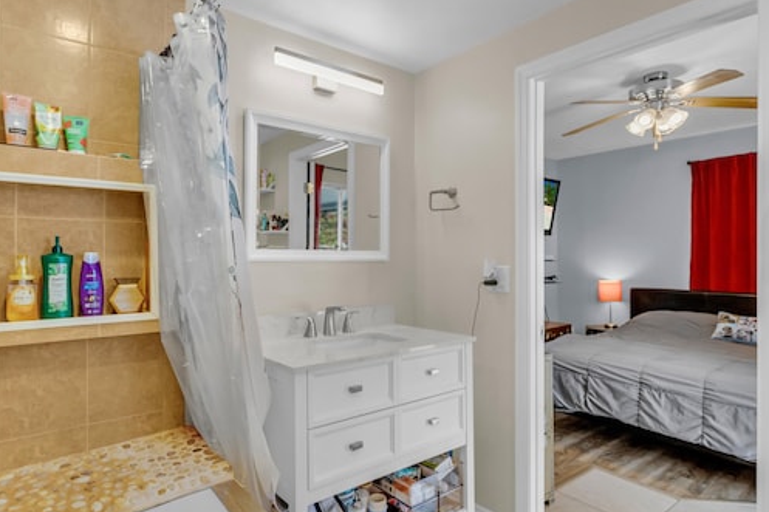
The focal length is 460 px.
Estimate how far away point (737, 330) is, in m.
3.505
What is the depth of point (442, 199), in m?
2.361
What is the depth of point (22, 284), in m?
1.326
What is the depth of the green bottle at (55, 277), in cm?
137.5
